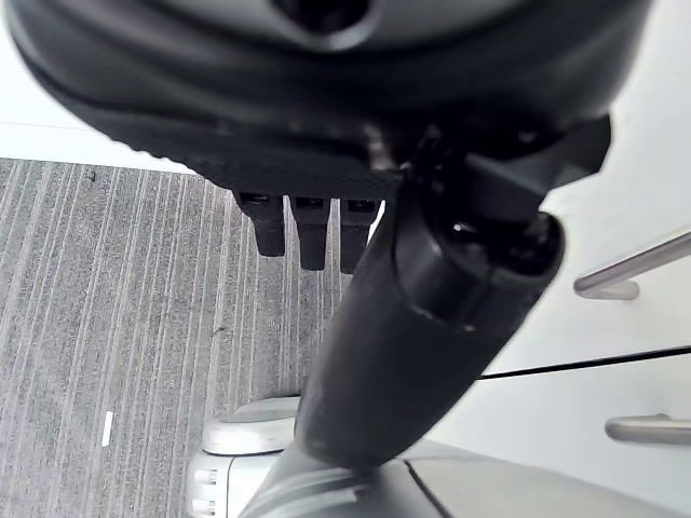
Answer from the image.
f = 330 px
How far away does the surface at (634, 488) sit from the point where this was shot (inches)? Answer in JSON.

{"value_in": 6.3}

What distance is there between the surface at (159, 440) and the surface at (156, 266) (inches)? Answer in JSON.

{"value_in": 13.0}

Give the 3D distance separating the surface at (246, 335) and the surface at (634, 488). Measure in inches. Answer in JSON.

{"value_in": 24.3}

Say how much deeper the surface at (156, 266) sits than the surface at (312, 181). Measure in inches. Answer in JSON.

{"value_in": 23.6}

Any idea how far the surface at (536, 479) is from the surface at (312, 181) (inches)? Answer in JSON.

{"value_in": 5.2}

